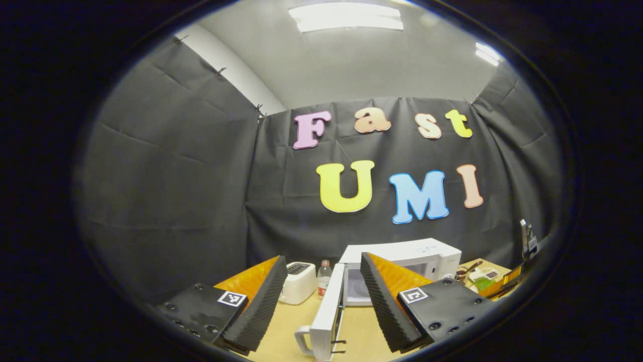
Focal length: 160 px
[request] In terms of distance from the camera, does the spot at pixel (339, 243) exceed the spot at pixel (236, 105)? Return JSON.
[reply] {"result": false}
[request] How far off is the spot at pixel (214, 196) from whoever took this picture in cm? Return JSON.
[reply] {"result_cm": 78.2}
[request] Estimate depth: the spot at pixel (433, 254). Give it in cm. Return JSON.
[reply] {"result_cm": 39.6}
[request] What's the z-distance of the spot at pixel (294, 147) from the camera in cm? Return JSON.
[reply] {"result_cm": 113.4}
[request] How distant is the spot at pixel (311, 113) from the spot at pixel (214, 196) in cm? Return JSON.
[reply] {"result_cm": 101.6}
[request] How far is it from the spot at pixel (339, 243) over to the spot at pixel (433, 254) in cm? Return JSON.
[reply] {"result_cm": 53.3}
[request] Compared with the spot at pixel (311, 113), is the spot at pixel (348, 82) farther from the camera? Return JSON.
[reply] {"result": true}
